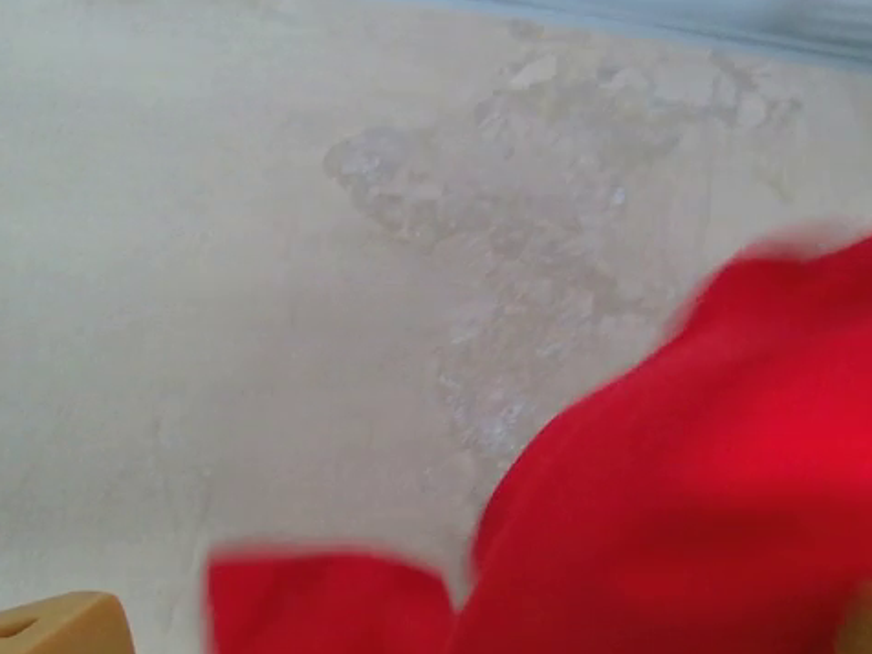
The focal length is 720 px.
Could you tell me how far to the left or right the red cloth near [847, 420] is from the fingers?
Just about 49 mm right.
